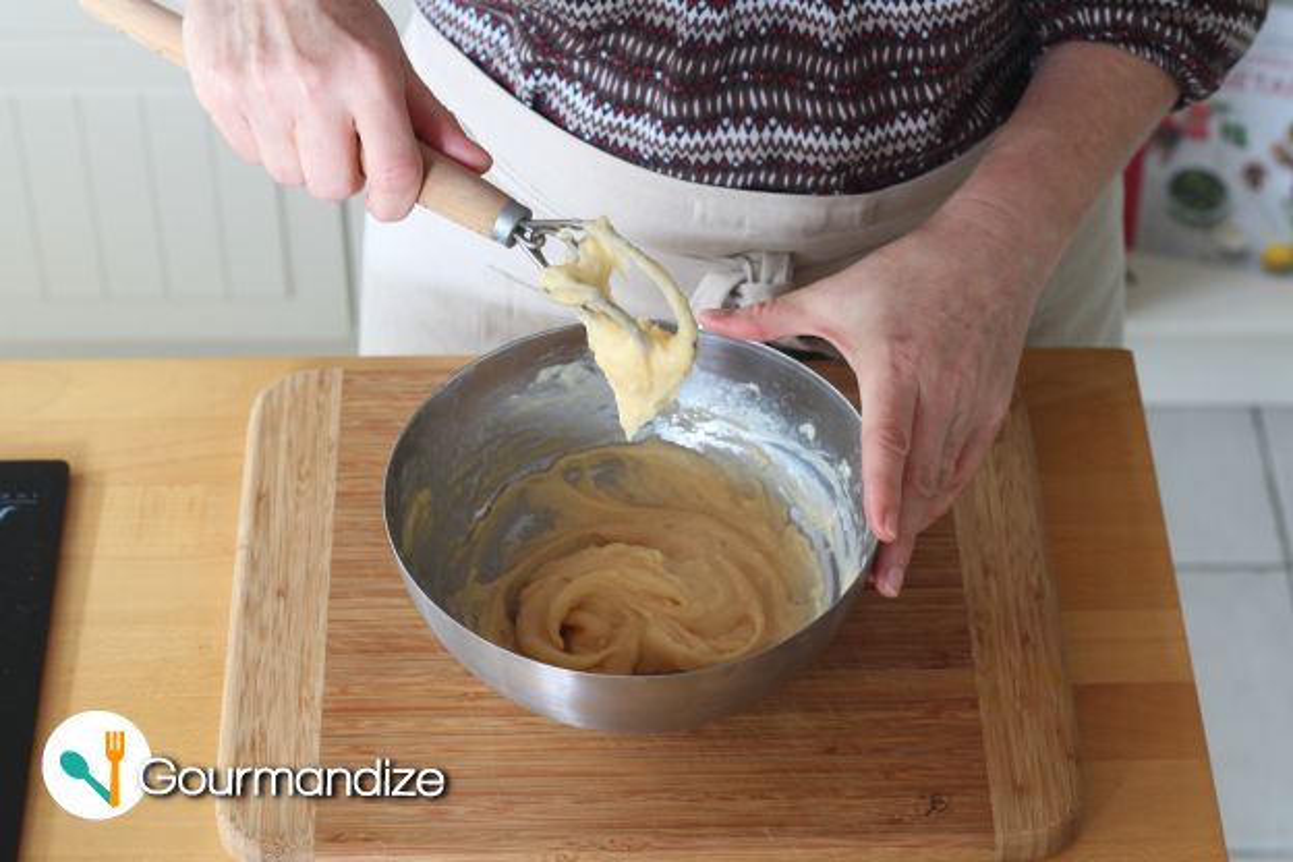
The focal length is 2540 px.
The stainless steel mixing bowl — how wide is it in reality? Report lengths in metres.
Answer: 0.23 m
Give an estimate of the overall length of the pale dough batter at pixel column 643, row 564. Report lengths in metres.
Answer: 0.16 m
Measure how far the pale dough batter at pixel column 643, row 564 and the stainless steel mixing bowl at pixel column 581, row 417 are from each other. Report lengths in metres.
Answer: 0.09 m
